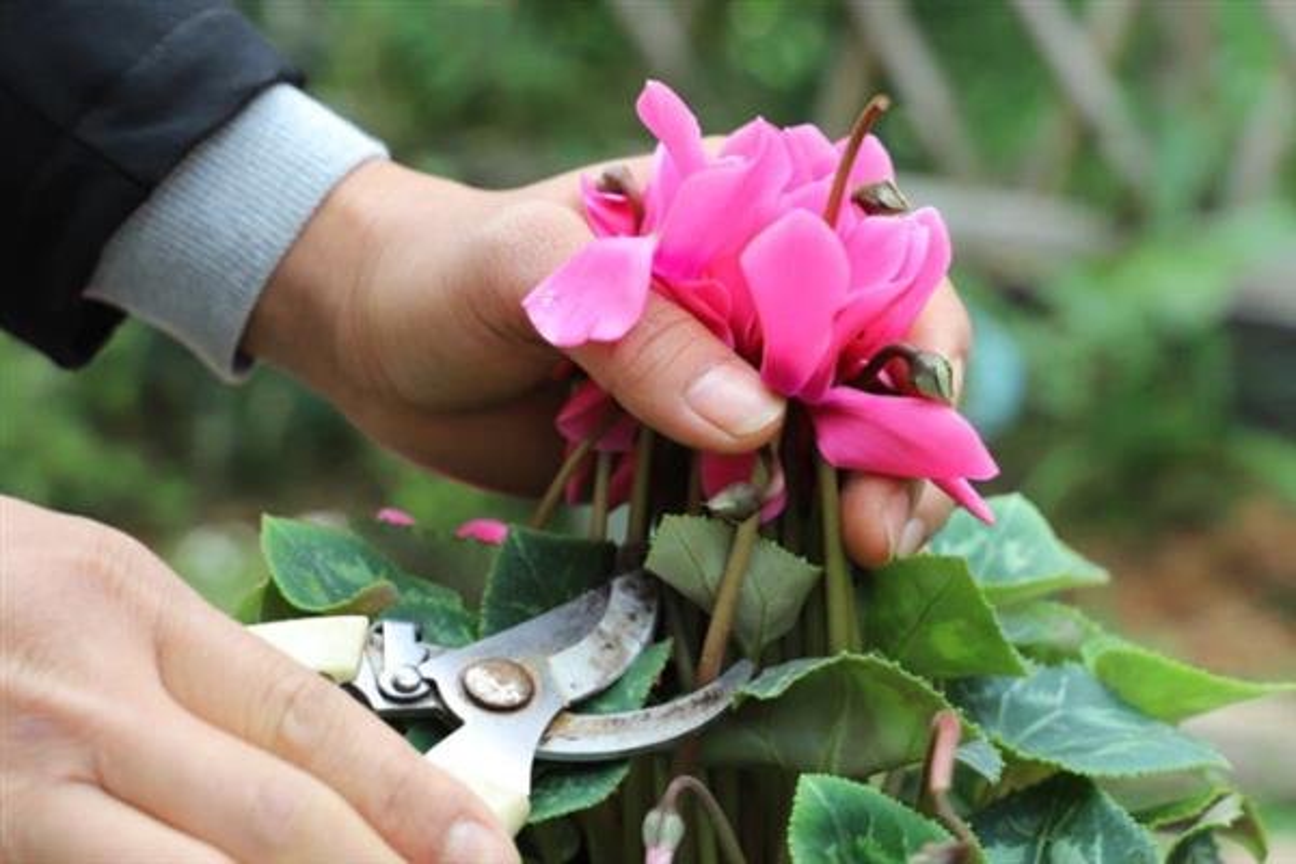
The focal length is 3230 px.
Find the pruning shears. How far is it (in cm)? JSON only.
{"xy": [510, 687], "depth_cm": 62.3}
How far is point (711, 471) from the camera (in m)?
0.655
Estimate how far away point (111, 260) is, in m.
0.857
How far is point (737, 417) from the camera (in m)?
0.626
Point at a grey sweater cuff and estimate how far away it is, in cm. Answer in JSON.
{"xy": [227, 223], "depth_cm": 83.1}
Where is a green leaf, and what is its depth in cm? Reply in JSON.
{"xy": [1076, 724], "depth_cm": 67.0}
